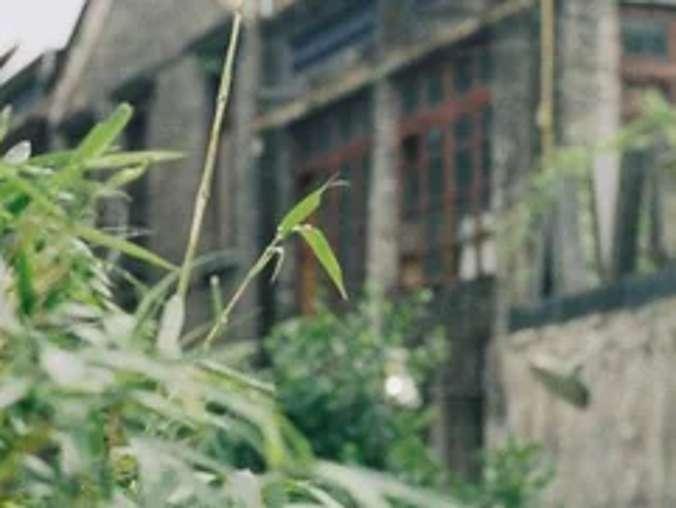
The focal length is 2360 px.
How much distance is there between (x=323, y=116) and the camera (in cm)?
2168

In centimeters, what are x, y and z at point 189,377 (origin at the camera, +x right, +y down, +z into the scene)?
(-12, 10, 190)

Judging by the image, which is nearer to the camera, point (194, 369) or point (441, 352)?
point (194, 369)

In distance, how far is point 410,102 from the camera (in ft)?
65.7

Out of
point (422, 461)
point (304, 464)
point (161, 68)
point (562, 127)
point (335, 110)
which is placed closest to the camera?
point (304, 464)

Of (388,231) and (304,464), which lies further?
(388,231)

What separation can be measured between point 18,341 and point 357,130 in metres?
19.2

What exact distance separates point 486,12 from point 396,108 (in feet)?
6.19

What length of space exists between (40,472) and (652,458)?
1321 cm

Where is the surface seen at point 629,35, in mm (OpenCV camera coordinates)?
(2215, -1666, 18181)

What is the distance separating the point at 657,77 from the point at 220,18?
6776mm

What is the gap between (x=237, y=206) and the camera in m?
23.1

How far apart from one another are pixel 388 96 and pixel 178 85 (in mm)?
4990

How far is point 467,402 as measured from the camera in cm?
1857

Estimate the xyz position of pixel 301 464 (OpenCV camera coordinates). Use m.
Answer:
(-0.03, 0.17, 1.87)

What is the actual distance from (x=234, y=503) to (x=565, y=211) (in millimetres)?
14406

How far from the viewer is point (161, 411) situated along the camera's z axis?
1.90m

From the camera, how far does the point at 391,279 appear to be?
796 inches

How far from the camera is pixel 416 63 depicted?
1979 cm

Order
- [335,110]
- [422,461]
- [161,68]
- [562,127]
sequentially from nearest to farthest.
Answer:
[422,461]
[562,127]
[335,110]
[161,68]

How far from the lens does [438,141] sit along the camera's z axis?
1951 cm

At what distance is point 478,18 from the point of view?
18713mm
